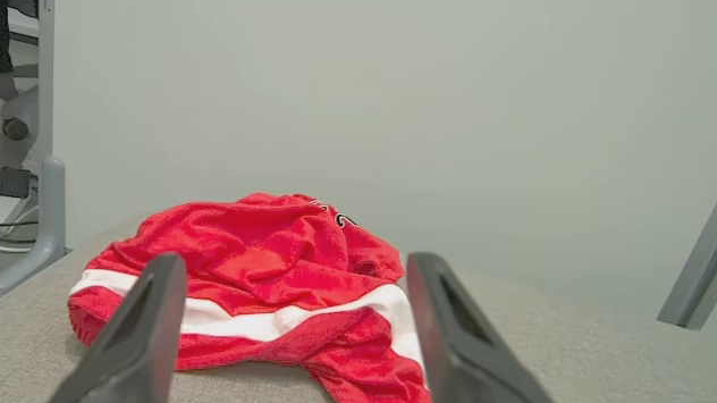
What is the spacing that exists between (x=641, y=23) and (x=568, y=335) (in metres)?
0.458

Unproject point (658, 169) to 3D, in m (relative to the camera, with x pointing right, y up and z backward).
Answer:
(0.391, 0.041, -0.765)

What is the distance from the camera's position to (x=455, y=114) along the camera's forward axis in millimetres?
780

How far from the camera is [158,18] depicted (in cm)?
79.7

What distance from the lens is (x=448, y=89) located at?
77.2 cm

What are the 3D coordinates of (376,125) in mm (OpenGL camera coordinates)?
(23, 107, -801)

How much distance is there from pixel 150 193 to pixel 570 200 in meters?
0.637

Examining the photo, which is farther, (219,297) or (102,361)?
(219,297)

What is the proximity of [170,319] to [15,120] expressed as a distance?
6.273 ft

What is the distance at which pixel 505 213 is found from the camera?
0.813 m

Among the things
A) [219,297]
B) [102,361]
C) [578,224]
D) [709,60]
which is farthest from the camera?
[578,224]

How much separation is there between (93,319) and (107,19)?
25.88 inches

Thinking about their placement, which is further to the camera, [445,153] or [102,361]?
[445,153]

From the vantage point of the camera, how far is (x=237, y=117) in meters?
0.827

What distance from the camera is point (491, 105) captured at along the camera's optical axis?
770 millimetres

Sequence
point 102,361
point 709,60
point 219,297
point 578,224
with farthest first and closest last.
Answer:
point 578,224 > point 709,60 > point 219,297 > point 102,361

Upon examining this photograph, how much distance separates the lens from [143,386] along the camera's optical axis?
0.073 meters

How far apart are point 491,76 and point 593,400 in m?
0.494

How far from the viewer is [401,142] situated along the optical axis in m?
0.803

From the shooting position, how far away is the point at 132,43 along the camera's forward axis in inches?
32.12

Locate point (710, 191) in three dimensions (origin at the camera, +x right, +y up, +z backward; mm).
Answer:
(458, 12, -764)

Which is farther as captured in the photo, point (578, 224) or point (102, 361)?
point (578, 224)

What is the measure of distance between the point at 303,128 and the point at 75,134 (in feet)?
1.263
